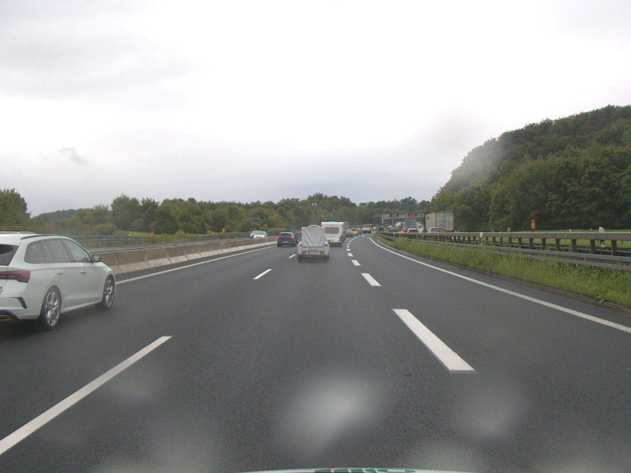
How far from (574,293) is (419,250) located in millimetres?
28332

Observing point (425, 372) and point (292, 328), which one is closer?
point (425, 372)

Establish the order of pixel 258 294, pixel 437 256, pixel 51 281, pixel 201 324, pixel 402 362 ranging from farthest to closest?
pixel 437 256 > pixel 258 294 > pixel 201 324 > pixel 51 281 > pixel 402 362

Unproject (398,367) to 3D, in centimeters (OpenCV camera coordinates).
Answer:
(97, 145, 741)

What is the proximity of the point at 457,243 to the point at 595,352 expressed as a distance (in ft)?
83.7

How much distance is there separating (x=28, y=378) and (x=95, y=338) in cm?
254

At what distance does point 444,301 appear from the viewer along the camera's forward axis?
1458cm

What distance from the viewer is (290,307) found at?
13.2 metres

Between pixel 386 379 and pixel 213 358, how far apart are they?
236cm

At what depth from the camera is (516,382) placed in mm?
6769

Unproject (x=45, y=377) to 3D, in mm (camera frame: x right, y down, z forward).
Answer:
(-2876, 1434, 6874)

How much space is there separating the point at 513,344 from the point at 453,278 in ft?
44.2

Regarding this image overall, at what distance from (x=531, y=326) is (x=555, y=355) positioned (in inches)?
98.8

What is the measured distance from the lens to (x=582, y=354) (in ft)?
26.9

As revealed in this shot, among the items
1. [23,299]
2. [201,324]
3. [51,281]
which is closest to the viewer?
[23,299]

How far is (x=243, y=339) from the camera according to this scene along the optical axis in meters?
9.27

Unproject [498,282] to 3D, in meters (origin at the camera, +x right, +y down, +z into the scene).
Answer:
(5.92, 1.43, 20.44)

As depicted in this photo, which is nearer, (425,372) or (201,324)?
(425,372)

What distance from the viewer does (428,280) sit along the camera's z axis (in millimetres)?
21392

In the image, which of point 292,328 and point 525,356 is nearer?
point 525,356

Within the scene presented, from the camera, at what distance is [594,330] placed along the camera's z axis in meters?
10.4

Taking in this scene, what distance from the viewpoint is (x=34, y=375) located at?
6895 mm

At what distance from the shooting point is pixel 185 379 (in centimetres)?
668
